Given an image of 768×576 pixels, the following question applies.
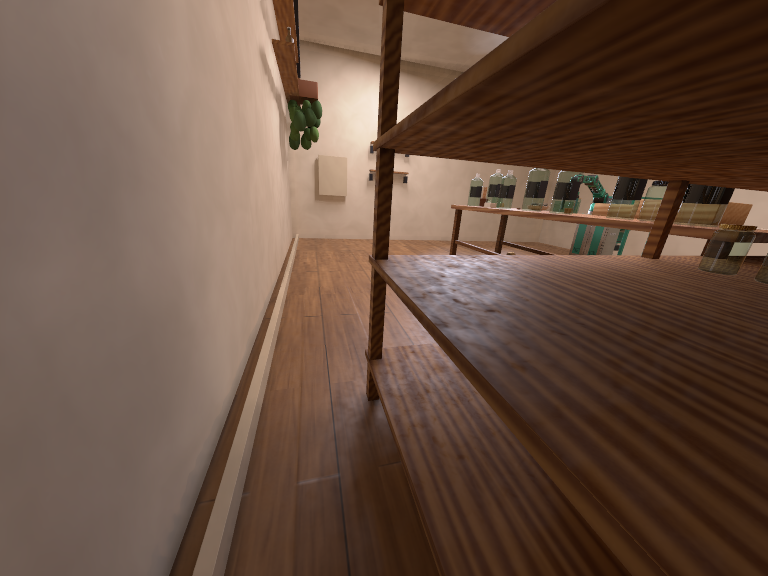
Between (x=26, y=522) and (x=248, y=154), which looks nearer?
(x=26, y=522)

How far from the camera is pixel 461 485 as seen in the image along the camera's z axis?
2.097 feet

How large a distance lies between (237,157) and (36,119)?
109.5 cm

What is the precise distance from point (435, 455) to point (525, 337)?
17.46 inches

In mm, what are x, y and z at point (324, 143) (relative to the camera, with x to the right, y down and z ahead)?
(-1038, -2521, 4701)

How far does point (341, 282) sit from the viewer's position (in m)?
2.708

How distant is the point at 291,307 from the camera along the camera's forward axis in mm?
2061

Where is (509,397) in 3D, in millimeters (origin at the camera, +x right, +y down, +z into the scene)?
(150, 131, 321)

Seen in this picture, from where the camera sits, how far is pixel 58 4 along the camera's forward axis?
38.2cm

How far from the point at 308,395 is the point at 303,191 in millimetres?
4441

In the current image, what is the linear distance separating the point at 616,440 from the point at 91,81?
875 mm

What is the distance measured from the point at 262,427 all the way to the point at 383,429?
1.492ft

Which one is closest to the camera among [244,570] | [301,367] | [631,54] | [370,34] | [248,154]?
[631,54]

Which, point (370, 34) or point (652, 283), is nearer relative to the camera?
point (652, 283)

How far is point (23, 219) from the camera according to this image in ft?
1.071

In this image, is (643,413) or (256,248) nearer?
(643,413)

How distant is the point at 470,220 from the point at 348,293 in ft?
14.376

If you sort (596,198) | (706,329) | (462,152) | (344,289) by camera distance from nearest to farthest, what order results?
(706,329), (462,152), (344,289), (596,198)

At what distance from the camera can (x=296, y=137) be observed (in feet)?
11.685

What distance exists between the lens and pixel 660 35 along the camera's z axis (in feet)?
0.757

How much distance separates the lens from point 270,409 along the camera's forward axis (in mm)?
1095

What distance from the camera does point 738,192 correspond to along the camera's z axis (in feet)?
11.335

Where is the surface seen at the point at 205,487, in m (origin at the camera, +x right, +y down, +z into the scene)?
(-0.529, 0.591, 0.799)
